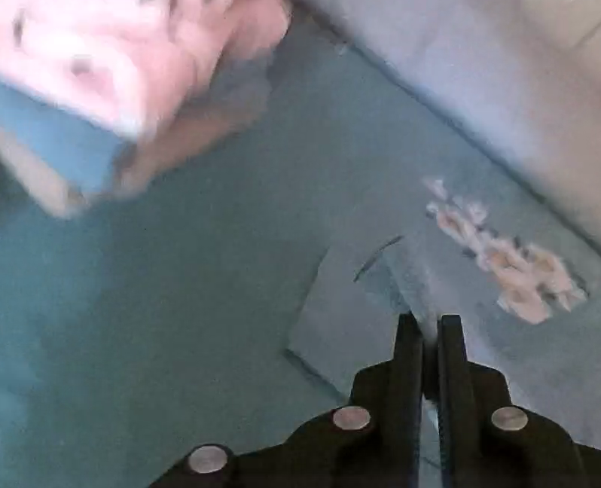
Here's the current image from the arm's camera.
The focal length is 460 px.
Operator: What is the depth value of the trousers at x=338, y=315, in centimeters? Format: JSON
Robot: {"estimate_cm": 30.8}
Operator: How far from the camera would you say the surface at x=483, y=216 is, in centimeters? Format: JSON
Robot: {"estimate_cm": 48.0}
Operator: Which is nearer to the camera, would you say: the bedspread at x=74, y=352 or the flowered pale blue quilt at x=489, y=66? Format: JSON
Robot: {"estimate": "bedspread"}
